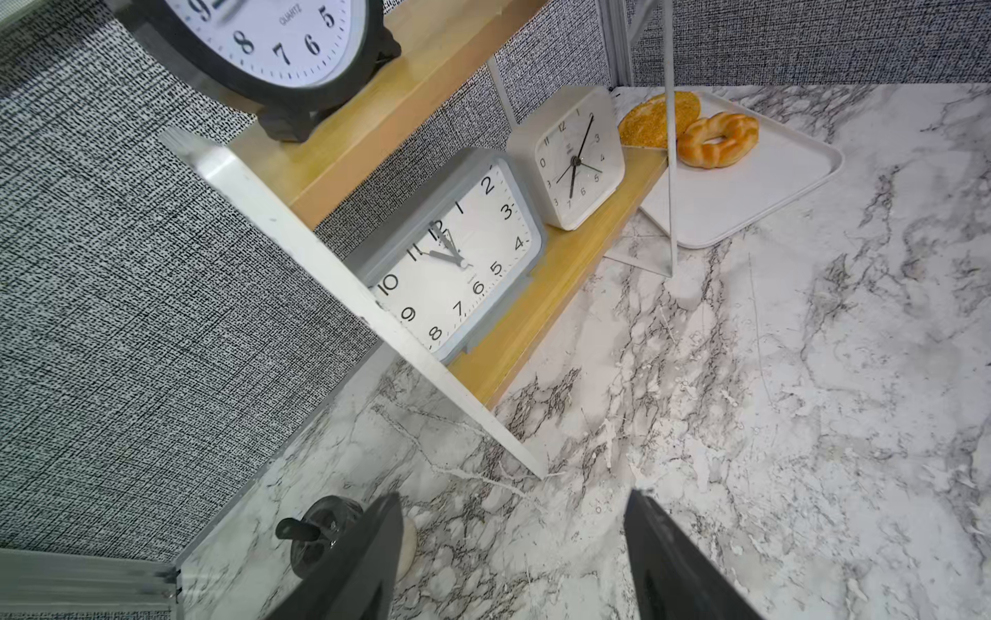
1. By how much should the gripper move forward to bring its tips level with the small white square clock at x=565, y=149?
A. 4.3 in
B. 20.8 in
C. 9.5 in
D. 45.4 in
C
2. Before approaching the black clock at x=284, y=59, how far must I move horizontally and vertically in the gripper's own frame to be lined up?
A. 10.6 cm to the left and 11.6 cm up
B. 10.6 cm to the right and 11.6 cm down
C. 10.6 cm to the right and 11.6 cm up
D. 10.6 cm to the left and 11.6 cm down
A
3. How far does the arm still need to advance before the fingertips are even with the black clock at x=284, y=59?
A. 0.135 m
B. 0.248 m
A
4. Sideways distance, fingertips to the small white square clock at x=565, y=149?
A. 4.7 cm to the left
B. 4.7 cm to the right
B
